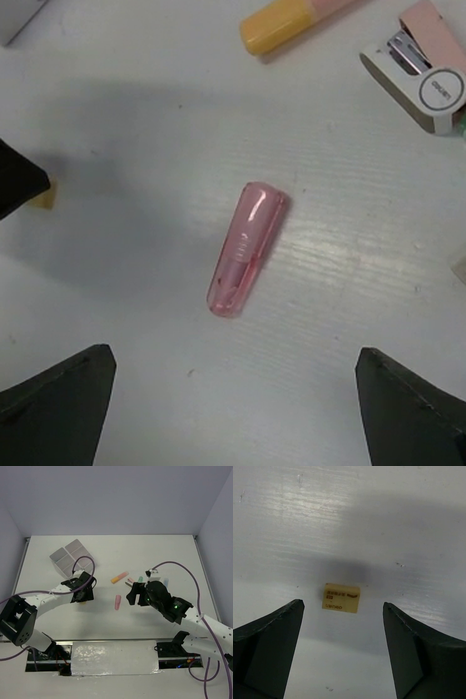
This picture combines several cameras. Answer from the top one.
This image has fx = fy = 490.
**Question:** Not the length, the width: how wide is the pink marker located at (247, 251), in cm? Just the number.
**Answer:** 2.6

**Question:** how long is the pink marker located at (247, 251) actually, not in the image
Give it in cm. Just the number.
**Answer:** 8.5

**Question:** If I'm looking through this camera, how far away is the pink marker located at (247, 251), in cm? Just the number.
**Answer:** 29.5

